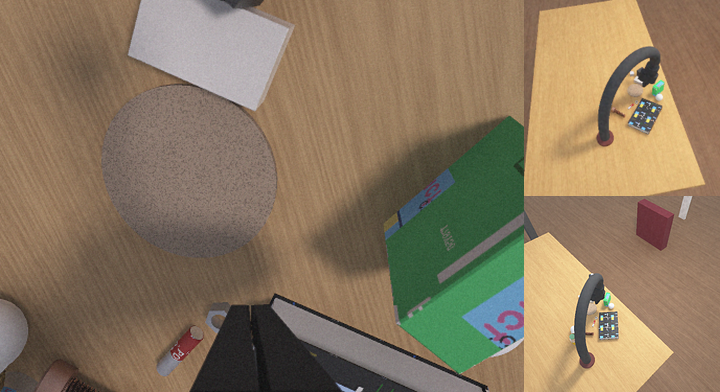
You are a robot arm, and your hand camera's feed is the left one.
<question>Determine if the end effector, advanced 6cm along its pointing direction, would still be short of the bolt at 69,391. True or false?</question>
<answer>True</answer>
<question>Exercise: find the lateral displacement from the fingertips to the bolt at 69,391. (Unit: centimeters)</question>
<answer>Left by 11.6cm</answer>
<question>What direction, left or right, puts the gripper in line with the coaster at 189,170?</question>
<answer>Left</answer>
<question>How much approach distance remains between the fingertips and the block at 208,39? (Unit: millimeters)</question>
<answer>About 53mm</answer>
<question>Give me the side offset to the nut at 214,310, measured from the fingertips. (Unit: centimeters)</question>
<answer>Left by 1.4cm</answer>
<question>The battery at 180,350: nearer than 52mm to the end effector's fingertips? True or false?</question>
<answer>False</answer>
